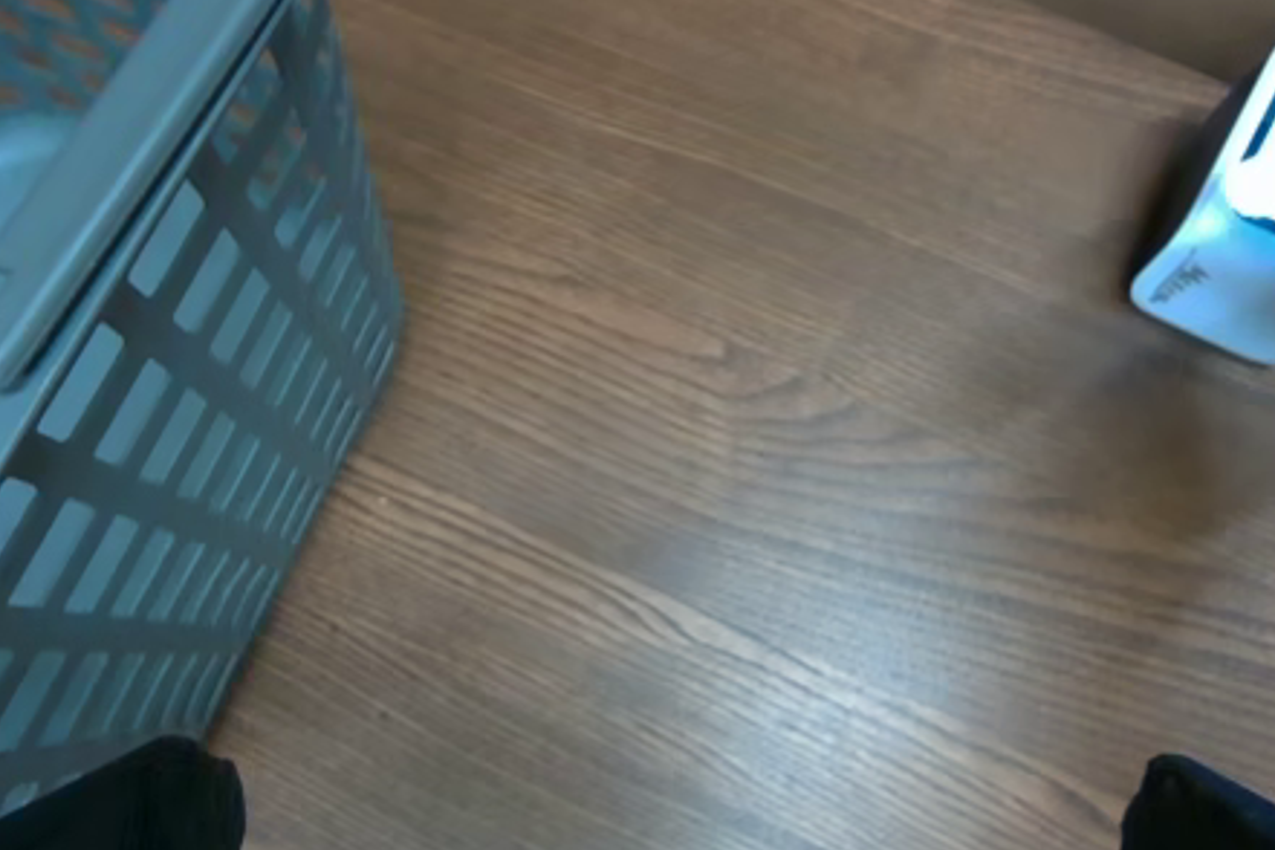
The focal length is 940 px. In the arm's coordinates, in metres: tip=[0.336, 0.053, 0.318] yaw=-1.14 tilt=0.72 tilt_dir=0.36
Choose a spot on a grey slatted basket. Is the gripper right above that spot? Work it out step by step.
Grey slatted basket: pixel (76, 293)
Where the gripper would land: (620, 735)
Gap right in the picture ≈ -0.099 m
Gap up in the picture ≈ 0.077 m
Picture right, in the arm's axes = (cos(yaw), sin(yaw)) = (cos(-1.14), sin(-1.14)) = (0.418, -0.909)
Picture up, in the arm's axes = (-sin(yaw), cos(yaw)) = (0.909, 0.418)
Move = gap right * picture right + gap up * picture up = -0.099 * (0.418, -0.909) + 0.077 * (0.909, 0.418) = (0.029, 0.122) m
New position = tip + move = (0.336, 0.053) + (0.029, 0.122) = (0.365, 0.175) m
Distance to move = sqrt(0.029^2 + 0.122^2) = 0.125 m
Lined up (within 0.02 m)? 0.125 >= 0.02, so no
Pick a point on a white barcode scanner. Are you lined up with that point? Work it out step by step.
White barcode scanner: pixel (1244, 284)
Where the gripper would land: (620, 735)
Gap right in the picture ≈ 0.274 m
Gap up in the picture ≈ 0.200 m
Picture right, in the arm's axes = (cos(yaw), sin(yaw)) = (cos(-1.14), sin(-1.14)) = (0.418, -0.909)
Picture up, in the arm's axes = (-sin(yaw), cos(yaw)) = (0.909, 0.418)
Move = gap right * picture right + gap up * picture up = 0.274 * (0.418, -0.909) + 0.200 * (0.909, 0.418) = (0.296, -0.165) m
New position = tip + move = (0.336, 0.053) + (0.296, -0.165) = (0.632, -0.112) m
Distance to move = sqrt(0.296^2 + (-0.165)^2) = 0.339 m
Lined up (within 0.02 m)? 0.339 >= 0.02, so no
